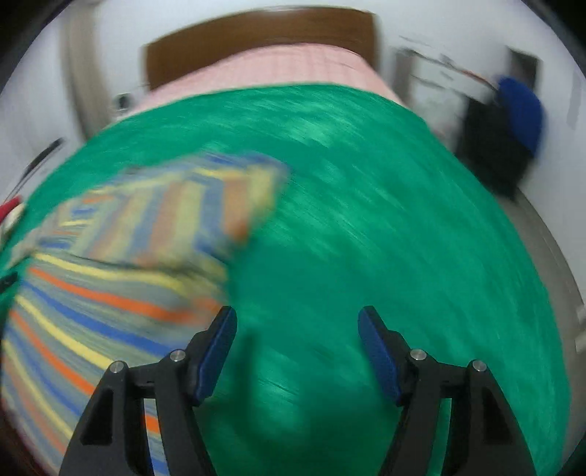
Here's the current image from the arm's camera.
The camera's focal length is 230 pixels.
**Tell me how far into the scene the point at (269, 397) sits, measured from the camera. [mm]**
Roughly 111 millimeters.

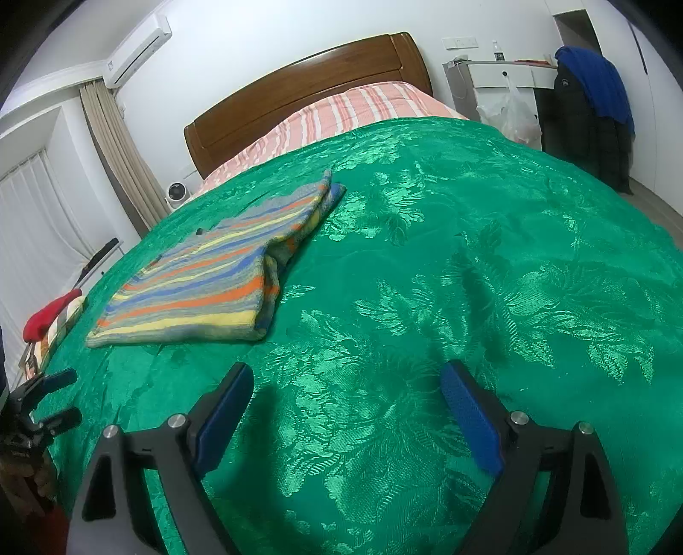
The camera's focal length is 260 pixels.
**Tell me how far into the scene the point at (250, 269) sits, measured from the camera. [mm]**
Roughly 185 millimeters.

